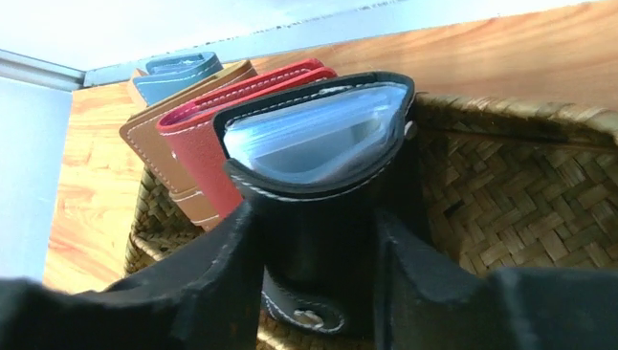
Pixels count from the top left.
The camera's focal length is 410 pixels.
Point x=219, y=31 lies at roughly 32.4 cm from the camera.
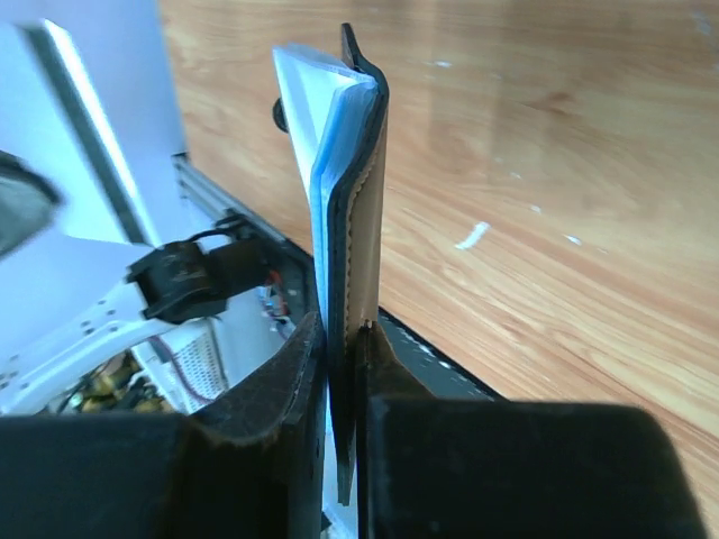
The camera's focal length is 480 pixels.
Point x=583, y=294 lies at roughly 25.8 cm from the camera.
